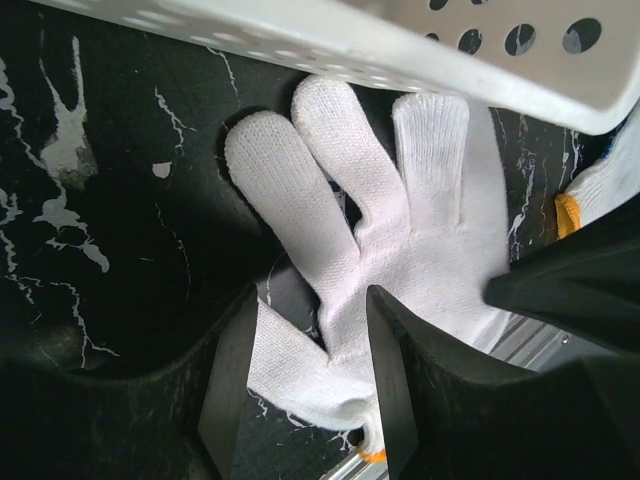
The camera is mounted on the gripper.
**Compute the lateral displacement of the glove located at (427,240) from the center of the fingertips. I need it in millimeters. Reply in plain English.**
The side offset from the fingertips to the glove located at (427,240) works out to 55 millimetres to the right.

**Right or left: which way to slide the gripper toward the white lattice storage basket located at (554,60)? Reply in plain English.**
The side of the gripper that the white lattice storage basket is on is the right.

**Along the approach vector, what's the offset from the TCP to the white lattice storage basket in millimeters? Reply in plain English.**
Looking down the gripper's axis, the fingertips are behind the white lattice storage basket by 22 millimetres.

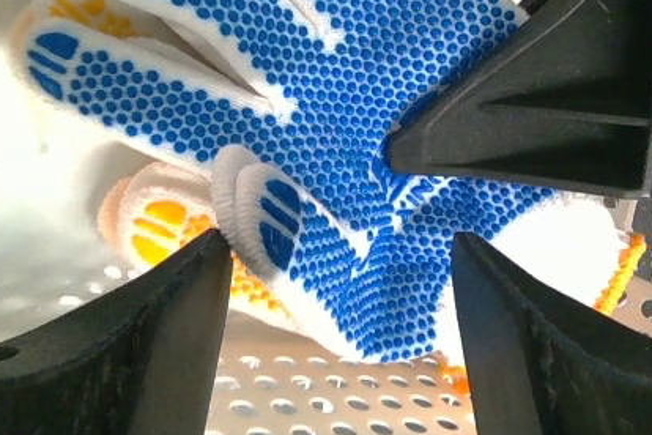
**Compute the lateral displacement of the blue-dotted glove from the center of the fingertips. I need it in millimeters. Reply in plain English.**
The side offset from the fingertips to the blue-dotted glove works out to 7 millimetres to the right.

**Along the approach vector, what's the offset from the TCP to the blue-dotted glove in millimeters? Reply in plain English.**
Looking down the gripper's axis, the fingertips are behind the blue-dotted glove by 74 millimetres.

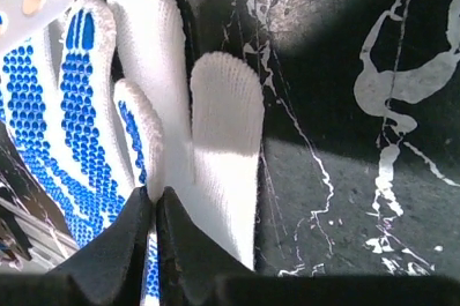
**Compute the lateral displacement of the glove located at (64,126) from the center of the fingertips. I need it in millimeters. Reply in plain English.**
The side offset from the fingertips to the glove located at (64,126) works out to 38 millimetres to the left.

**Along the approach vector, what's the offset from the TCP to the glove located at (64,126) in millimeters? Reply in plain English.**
Looking down the gripper's axis, the fingertips are behind the glove located at (64,126) by 40 millimetres.

